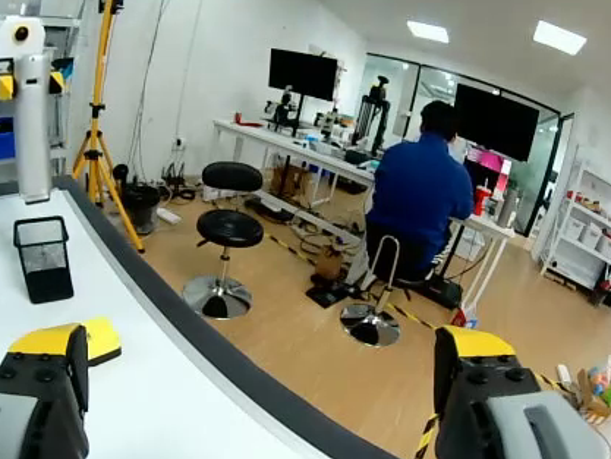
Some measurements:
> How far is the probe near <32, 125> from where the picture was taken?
24.0 centimeters
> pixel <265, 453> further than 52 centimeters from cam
No
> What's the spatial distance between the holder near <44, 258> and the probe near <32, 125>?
16.9 centimeters
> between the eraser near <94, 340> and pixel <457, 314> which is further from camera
Pixel <457, 314>
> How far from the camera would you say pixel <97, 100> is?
140.4 centimeters
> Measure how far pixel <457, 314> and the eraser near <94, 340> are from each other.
172.3 centimeters
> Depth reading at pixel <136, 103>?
225.5 centimeters
